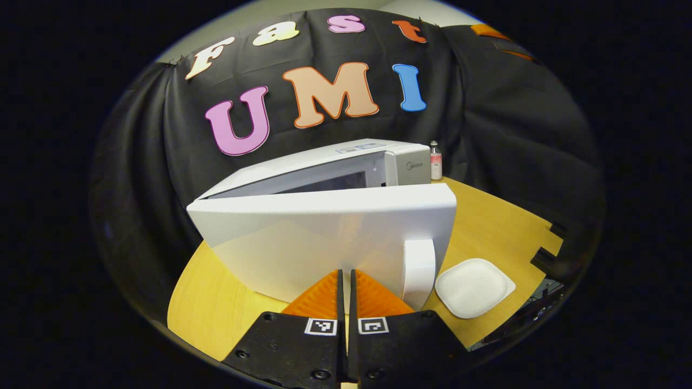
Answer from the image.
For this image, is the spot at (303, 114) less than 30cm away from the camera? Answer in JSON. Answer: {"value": false}
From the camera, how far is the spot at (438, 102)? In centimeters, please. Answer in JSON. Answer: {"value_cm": 65.7}
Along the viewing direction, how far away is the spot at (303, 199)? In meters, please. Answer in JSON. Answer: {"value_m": 0.130}
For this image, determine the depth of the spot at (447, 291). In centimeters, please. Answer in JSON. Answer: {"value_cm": 22.5}
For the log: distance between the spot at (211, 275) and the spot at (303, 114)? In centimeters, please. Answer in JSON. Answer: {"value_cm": 71.9}
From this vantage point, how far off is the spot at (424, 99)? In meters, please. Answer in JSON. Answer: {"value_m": 0.658}
